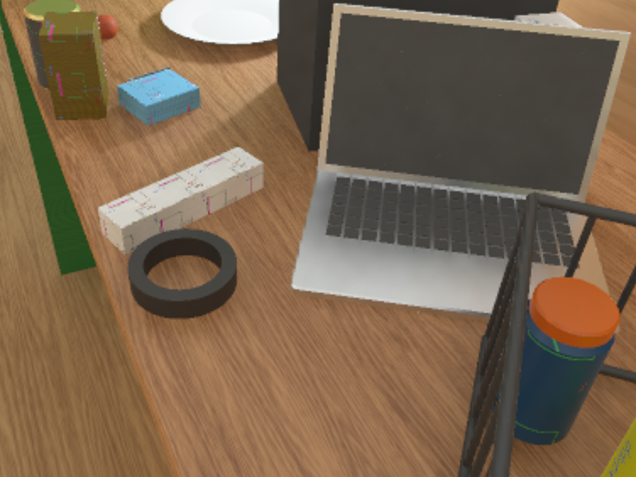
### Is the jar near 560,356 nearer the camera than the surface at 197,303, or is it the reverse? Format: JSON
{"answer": "jar near 560,356"}

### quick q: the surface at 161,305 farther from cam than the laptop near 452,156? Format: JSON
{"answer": false}

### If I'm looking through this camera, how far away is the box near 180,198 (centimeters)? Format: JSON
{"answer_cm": 71.7}

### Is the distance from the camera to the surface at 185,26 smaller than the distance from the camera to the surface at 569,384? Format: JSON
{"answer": false}

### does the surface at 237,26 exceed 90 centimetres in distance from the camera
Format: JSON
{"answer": true}

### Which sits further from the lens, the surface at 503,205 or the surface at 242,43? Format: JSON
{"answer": "surface at 242,43"}

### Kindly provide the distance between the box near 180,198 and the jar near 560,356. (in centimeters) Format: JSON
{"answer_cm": 41.3}

